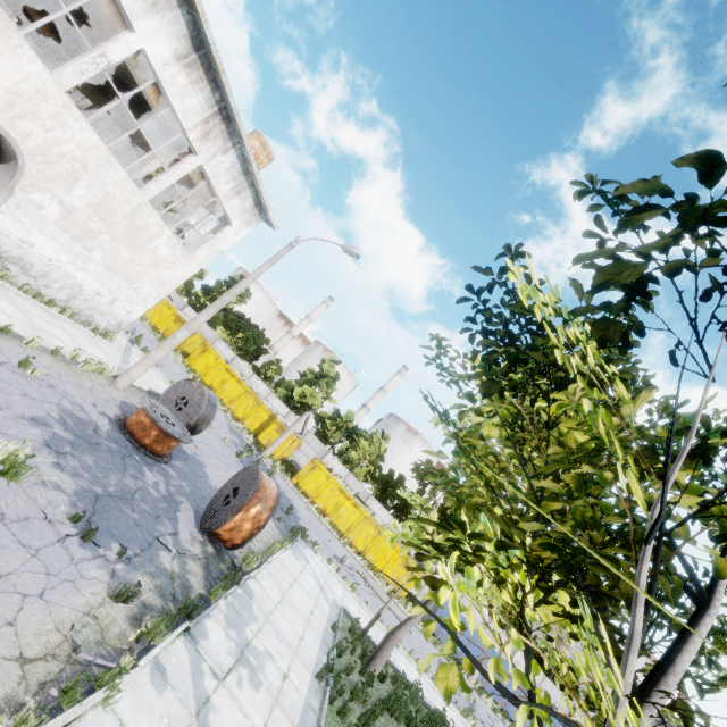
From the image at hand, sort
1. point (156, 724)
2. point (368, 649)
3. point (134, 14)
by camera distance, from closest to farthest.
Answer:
point (156, 724)
point (134, 14)
point (368, 649)

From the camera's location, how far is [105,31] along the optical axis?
18.1m

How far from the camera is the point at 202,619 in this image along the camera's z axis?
22.5 feet

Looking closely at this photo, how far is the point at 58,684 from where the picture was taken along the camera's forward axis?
4.00 meters

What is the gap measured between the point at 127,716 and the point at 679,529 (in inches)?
241

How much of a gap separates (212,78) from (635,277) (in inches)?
633

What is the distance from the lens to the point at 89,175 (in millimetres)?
11977

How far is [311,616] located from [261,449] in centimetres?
1821

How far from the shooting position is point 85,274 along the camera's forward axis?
1422cm

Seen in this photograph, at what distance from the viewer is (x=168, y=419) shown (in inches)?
466

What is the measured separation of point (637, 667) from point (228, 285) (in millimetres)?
81645

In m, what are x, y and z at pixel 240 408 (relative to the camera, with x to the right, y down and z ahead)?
(-10.26, 3.73, 30.25)

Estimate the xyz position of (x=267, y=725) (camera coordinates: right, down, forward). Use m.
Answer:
(-1.60, 6.04, 6.07)

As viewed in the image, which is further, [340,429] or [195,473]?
[340,429]

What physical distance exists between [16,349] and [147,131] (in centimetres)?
1730

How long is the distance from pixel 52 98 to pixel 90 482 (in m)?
10.6

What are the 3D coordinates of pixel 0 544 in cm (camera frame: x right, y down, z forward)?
(-472, 236, 473)

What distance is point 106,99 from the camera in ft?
72.0

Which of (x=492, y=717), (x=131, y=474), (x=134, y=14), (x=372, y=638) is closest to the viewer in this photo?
(x=131, y=474)

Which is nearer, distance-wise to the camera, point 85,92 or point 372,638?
point 372,638

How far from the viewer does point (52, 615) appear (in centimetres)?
456

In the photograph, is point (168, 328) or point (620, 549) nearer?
point (620, 549)

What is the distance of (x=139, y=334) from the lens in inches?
990
